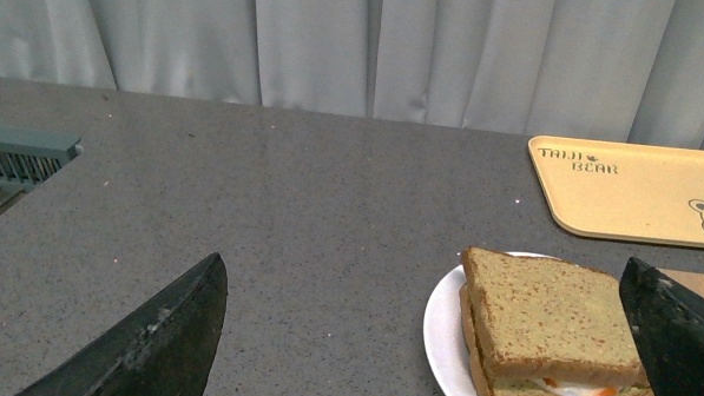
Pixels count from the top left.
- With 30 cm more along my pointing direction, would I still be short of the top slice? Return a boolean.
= False
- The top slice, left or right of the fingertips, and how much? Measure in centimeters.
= right by 11.2
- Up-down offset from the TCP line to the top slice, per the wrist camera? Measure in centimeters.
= down by 18.2
